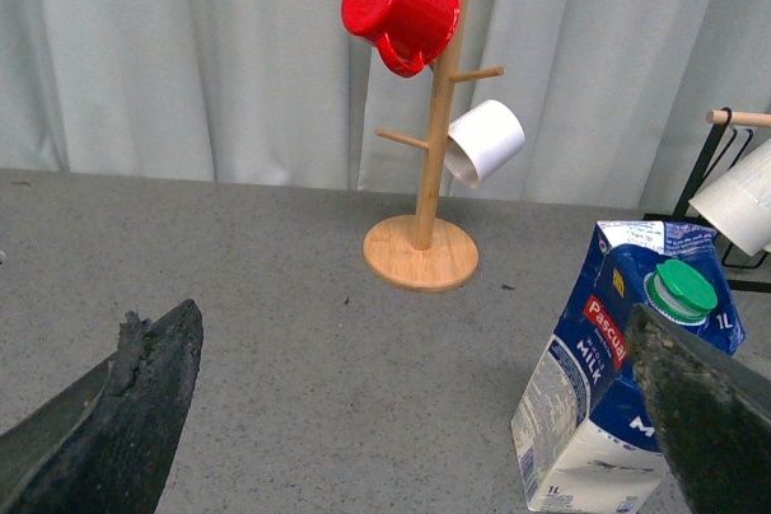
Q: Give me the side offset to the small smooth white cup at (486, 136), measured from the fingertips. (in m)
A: Right 0.111 m.
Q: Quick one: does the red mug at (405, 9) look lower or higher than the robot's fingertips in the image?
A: Higher.
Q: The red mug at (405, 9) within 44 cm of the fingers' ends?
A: Yep.
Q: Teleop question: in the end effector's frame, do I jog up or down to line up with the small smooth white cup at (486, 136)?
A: Down.
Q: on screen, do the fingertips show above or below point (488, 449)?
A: Above.
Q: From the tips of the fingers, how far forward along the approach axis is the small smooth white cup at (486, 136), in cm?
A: 39.3 cm.
